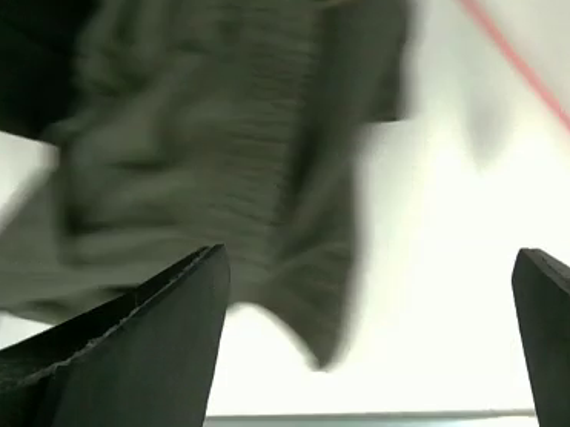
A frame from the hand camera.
Give me the direct distance from the olive shorts at (225, 102) to the spot at (162, 102). I need it in millimetres. No need to be exact.
Roughly 42 mm.
Next, the distance between the spot at (369, 315) and the spot at (535, 63). I need it in millimetres. No need to be exact.
roughly 189 mm
What is the depth value of the spot at (159, 317), in millimetres? No need to be exact.
Depth: 110 mm.
Camera distance of the olive shorts at (225, 102), in millimetres? No need to be exact.
378 mm from the camera.
From where this photo was taken, how far away is the spot at (369, 315), in millimetres? No need to be exact.
It's 399 mm away.
Which object lies further away from the lens, the spot at (535, 63) or the spot at (426, 417)?
The spot at (426, 417) is the farther one.
Assess if the spot at (162, 367) is at a larger distance from the camera than the spot at (414, 249). Write 1 for yes and 0 for no.
0
How far apart are the spot at (159, 317) and the spot at (426, 417) in real space, point to point, in millimetres? No need to be exact.
I get 328 mm.
